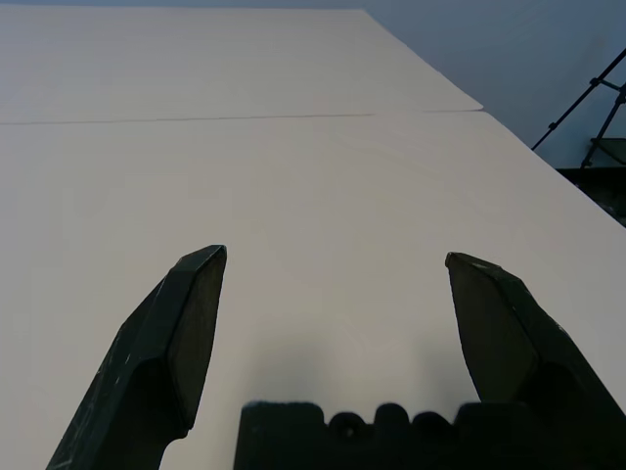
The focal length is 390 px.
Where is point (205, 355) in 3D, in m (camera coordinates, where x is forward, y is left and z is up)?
(0.102, 0.027, -0.032)

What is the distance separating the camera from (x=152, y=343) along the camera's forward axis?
2.96 inches

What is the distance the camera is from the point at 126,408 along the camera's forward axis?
0.216 ft

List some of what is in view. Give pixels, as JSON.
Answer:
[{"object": "tripod leg", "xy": [581, 96]}]

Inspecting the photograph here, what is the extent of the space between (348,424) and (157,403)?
0.128 feet

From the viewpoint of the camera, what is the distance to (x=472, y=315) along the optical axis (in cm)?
10.7

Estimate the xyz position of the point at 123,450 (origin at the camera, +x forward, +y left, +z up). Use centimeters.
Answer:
(6.4, 3.1, -3.6)

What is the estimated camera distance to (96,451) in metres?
0.057

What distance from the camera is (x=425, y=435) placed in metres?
0.061

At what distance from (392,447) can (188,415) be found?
0.049m

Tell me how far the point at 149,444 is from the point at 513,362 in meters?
0.078

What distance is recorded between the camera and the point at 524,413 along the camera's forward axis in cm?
6.0

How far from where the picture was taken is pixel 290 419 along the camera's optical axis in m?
0.060

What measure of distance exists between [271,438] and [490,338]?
6.5 centimetres

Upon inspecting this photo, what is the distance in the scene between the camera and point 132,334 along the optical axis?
7.9 centimetres
